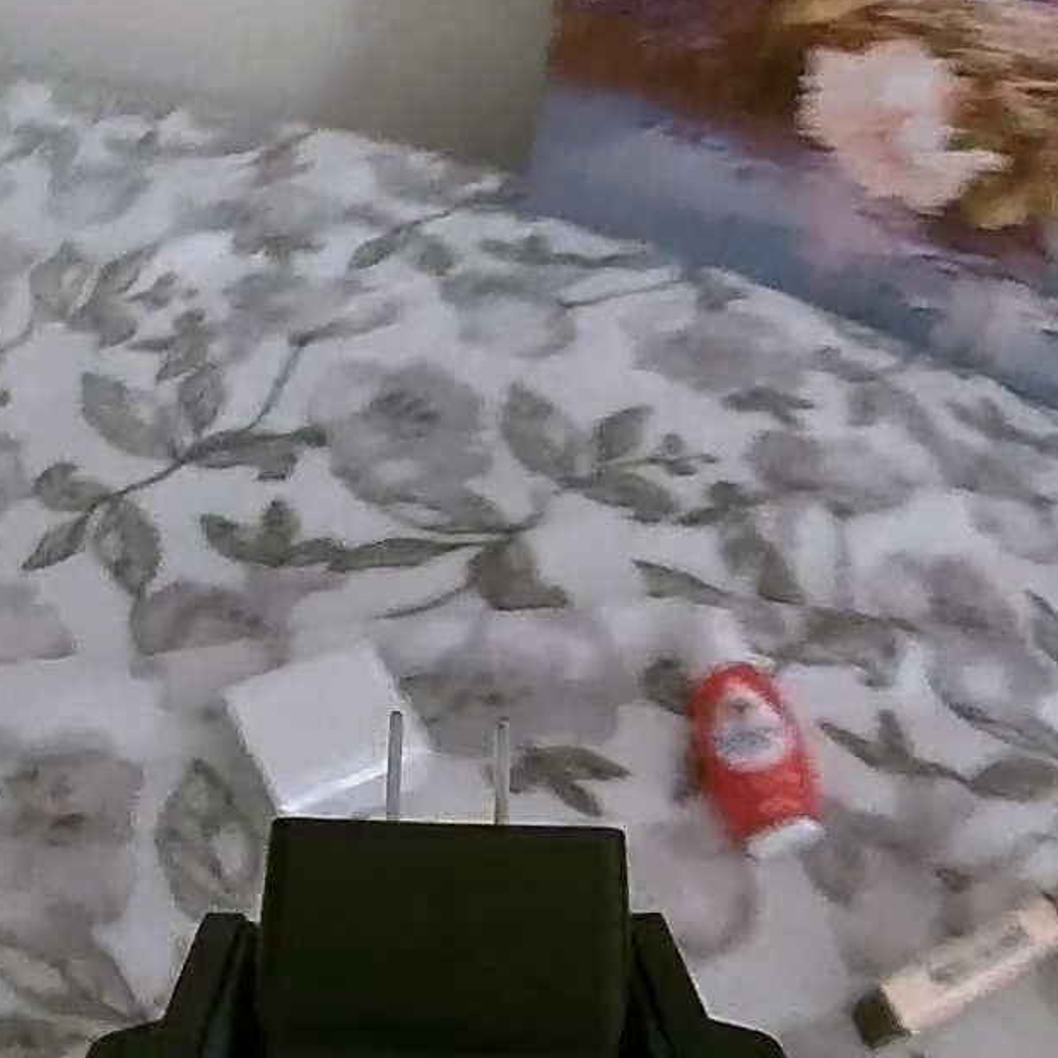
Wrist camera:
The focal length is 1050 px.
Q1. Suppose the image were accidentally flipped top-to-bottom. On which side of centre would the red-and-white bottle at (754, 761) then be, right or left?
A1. right

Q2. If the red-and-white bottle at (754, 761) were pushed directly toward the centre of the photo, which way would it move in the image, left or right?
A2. left

